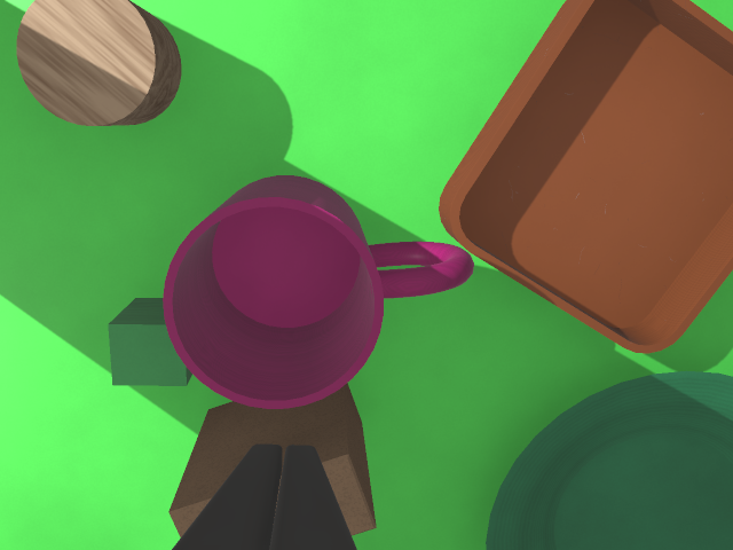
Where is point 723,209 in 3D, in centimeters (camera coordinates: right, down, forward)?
(15.5, -2.9, 28.7)

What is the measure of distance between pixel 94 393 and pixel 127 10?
170 mm

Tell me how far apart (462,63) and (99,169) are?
0.159m

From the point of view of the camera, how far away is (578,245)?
0.287m

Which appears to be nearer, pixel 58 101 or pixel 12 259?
pixel 58 101

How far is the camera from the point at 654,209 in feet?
0.936

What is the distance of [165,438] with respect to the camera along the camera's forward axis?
0.978ft

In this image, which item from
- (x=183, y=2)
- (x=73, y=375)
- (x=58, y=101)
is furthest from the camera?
(x=73, y=375)

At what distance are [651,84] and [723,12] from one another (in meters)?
0.040

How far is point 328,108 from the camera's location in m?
0.268

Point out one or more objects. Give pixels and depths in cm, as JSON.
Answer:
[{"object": "cylinder", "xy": [97, 61], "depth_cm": 21.7}, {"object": "block", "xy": [144, 347], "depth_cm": 24.7}, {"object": "mug", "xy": [290, 292], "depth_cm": 28.1}, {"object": "tray", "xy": [632, 165], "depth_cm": 28.0}, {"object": "box", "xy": [283, 427], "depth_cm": 25.1}, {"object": "plate", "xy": [665, 472], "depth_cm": 31.6}]

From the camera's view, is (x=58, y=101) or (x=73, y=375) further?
(x=73, y=375)

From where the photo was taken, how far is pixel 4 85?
256 millimetres

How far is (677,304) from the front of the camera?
0.928ft

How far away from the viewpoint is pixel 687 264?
0.292 meters

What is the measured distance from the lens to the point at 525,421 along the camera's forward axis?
309mm

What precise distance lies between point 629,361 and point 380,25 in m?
0.189

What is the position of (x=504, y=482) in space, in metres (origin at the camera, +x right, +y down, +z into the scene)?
(0.063, 0.096, 0.297)
